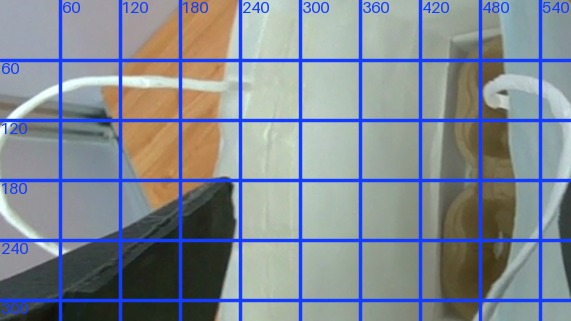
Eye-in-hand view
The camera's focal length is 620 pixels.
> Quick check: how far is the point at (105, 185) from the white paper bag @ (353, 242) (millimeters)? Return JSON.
{"answer_mm": 469}
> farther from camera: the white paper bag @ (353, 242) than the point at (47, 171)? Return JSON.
{"answer": false}
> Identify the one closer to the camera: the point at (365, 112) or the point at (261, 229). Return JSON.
{"answer": "point at (261, 229)"}
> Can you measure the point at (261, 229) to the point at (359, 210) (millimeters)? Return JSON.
{"answer_mm": 89}
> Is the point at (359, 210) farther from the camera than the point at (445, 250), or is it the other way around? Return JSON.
{"answer": "point at (445, 250)"}
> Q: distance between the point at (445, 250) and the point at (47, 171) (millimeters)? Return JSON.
{"answer_mm": 460}
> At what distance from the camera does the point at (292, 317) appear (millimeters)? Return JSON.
{"answer_mm": 318}
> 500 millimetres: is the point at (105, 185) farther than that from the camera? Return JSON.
{"answer": true}
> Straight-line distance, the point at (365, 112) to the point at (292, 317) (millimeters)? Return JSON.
{"answer_mm": 128}
